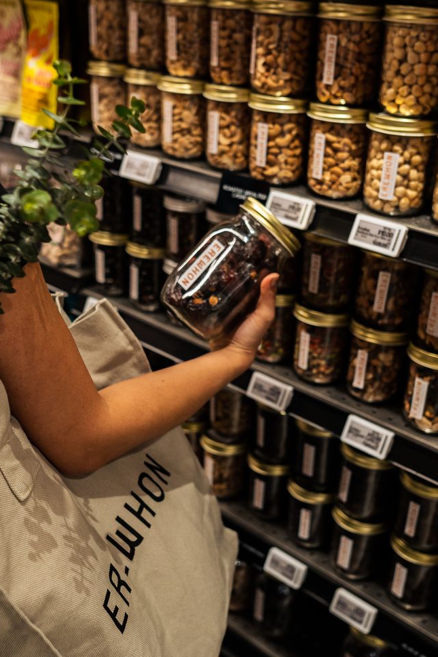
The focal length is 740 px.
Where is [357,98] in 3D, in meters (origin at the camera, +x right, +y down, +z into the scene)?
(0.24, -0.40, 1.30)

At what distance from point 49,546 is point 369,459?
845 mm

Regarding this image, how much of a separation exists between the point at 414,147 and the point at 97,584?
2.83 ft

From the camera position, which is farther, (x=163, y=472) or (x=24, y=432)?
(x=163, y=472)

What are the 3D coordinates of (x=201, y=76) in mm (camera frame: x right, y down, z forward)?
(-37, -525, 1540)

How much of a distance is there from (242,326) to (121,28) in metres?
0.89

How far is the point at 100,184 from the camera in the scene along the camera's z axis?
69.9 inches

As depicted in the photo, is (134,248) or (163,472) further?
(134,248)

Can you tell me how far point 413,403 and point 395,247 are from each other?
0.32 m

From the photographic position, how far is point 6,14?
73.1 inches

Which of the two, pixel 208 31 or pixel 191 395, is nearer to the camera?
pixel 191 395

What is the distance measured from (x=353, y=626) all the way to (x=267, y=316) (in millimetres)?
852

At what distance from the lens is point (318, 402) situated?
1.48 metres

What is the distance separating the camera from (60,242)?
6.53 ft

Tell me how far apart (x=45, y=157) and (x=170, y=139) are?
989mm

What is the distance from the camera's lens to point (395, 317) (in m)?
1.39

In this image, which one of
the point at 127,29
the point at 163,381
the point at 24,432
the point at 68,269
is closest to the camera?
the point at 24,432

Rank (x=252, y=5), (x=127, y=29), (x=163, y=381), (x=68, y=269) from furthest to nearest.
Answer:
1. (x=68, y=269)
2. (x=127, y=29)
3. (x=252, y=5)
4. (x=163, y=381)

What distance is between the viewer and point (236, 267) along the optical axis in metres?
1.17

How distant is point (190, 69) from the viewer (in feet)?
5.00

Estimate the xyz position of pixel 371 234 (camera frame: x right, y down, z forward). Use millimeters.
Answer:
(257, -158, 1246)

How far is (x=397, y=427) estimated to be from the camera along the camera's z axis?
1.37 m

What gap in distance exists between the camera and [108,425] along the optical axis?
0.89m
